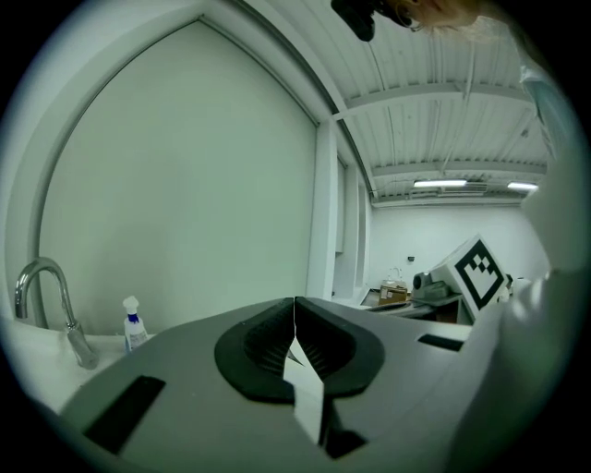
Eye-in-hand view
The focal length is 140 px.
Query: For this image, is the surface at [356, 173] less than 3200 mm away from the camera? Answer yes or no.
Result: yes
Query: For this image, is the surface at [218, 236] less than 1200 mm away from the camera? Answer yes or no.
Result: yes
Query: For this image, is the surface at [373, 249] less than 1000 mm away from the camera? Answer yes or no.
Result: no
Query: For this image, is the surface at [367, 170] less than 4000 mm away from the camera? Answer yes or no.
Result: yes
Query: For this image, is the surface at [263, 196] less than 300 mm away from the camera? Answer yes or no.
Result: no
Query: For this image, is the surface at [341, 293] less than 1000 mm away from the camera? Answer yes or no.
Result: no
